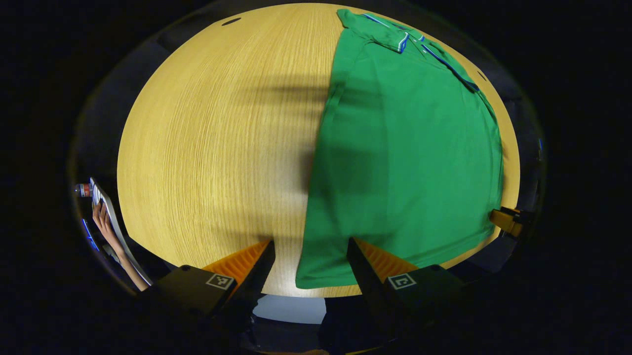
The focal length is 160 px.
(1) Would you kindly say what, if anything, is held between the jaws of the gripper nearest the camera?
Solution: The gripper isn't holding anything between its jaws.
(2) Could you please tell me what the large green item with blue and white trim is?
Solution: A folded green shirt
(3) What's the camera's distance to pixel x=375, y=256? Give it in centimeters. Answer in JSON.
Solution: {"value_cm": 9}
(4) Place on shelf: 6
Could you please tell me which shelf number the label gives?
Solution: Shelf 6
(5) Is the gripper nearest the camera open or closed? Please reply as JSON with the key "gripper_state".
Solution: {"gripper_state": "open"}
